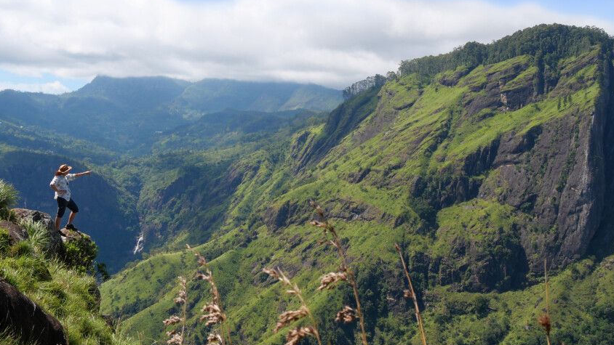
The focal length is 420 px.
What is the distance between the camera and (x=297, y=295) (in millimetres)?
3587

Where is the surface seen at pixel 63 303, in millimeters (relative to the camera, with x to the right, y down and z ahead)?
(-5929, 3190, 9906)

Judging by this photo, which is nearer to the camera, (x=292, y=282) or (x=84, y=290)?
(x=292, y=282)

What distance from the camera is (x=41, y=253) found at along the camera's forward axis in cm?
1120

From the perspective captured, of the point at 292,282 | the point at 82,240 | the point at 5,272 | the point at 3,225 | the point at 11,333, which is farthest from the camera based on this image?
the point at 82,240

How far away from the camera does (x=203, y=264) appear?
4.64 m

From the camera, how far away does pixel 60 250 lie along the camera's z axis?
1479cm

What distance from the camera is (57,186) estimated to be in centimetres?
1756

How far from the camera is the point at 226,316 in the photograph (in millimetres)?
4070

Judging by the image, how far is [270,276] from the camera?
3772 millimetres

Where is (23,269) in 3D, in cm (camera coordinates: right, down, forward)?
(-656, 224, 939)

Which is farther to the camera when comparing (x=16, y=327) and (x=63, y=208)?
(x=63, y=208)

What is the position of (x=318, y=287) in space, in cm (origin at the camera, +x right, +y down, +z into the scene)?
(9, 100, 360)

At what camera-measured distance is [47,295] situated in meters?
9.41

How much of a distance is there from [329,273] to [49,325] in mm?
6834

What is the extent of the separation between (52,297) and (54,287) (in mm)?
674

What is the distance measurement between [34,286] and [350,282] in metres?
8.97

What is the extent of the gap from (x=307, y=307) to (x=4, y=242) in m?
9.93

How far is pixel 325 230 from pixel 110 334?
28.5 ft

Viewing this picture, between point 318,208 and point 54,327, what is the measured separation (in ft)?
22.8

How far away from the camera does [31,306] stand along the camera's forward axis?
7508mm

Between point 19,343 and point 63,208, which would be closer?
point 19,343

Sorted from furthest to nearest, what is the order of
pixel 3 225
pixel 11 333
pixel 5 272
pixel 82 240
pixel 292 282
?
pixel 82 240 > pixel 3 225 > pixel 5 272 > pixel 11 333 > pixel 292 282
